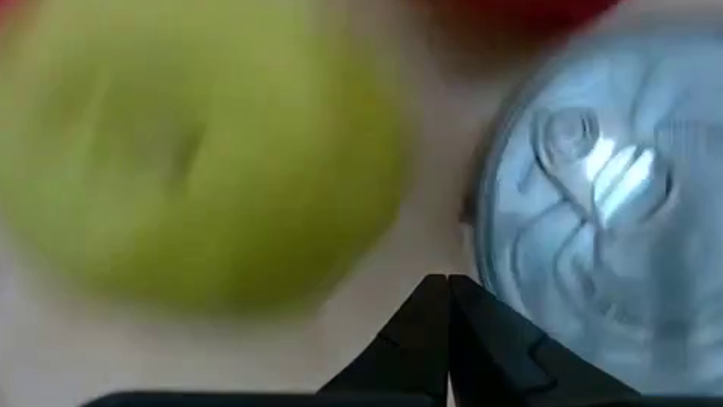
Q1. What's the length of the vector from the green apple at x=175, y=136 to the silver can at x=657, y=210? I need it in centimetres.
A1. Straight line: 10.4 cm.

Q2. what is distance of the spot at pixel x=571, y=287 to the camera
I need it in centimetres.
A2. 11.3 cm from the camera.

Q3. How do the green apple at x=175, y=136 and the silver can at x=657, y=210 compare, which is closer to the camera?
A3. The green apple is nearer.

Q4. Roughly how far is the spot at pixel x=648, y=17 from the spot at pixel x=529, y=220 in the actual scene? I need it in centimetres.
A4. It's about 5.9 cm.

